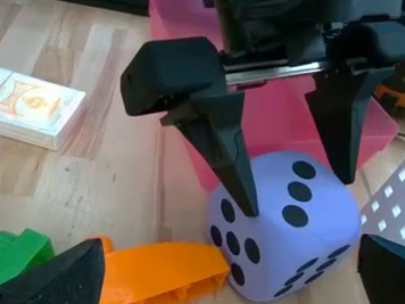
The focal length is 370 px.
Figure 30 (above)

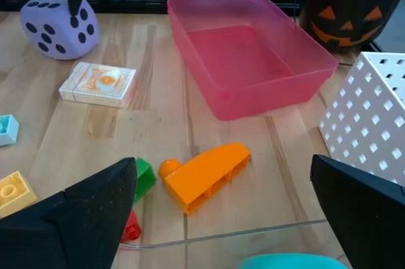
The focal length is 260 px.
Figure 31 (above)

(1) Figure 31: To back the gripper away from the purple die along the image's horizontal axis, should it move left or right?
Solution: right
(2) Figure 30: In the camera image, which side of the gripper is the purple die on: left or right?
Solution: right
